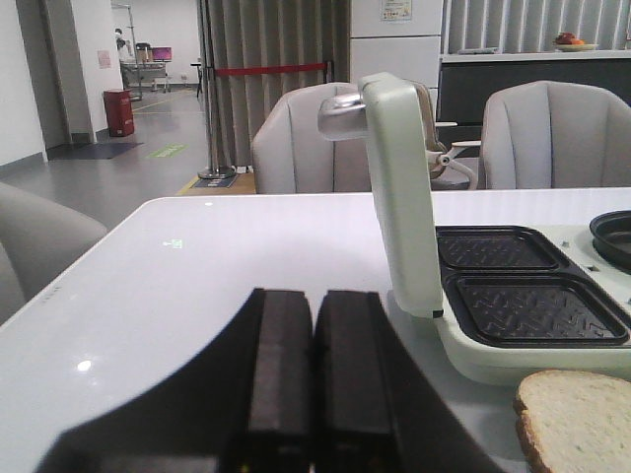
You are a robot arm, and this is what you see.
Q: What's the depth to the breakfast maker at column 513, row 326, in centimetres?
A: 39.2
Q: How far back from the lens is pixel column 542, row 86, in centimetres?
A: 123.9
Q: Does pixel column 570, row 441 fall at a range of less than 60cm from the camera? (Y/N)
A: Y
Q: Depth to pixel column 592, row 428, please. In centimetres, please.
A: 30.8
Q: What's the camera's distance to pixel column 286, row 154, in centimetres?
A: 123.1
